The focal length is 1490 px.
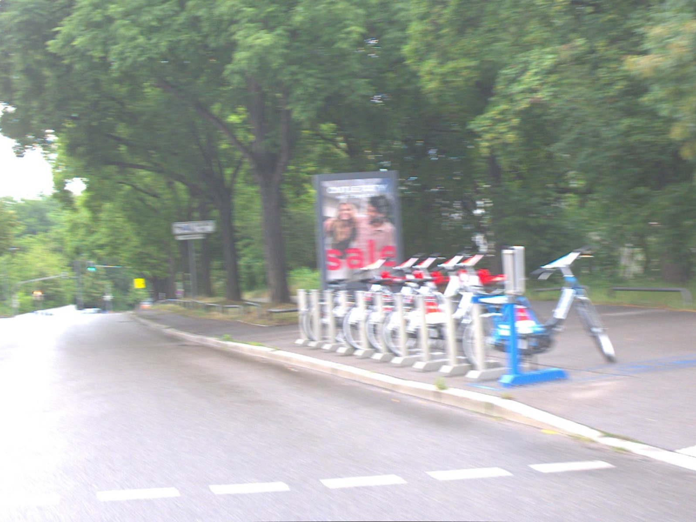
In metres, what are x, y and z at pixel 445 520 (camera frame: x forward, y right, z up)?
(8.05, 0.53, -1.39)

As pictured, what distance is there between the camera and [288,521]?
8301 millimetres

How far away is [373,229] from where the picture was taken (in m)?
25.1

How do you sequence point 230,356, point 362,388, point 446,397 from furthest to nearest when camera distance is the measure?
1. point 230,356
2. point 362,388
3. point 446,397

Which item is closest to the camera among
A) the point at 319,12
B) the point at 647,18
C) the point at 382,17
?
the point at 647,18

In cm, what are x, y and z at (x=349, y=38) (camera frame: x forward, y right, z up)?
(2429, 2, 361)

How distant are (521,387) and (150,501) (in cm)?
505

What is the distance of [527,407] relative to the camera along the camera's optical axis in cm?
1215

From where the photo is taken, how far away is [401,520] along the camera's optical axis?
817 centimetres

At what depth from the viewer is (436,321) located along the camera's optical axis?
51.1ft

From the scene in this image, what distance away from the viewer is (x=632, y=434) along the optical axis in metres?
10.6

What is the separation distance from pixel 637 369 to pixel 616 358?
1.14 ft

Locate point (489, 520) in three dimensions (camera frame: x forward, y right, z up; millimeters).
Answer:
(7935, 753, -1376)

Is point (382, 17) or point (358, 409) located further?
point (382, 17)

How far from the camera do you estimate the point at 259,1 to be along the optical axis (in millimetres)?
24092

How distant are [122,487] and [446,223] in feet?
116

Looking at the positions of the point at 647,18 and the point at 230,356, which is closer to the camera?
the point at 647,18

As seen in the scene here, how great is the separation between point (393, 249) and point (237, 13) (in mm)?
4653

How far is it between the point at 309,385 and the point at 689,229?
9002 mm

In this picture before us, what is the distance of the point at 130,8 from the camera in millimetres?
25390

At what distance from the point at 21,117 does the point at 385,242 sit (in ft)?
78.7

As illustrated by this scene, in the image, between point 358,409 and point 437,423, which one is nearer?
point 437,423

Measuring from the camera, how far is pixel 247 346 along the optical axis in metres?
23.3
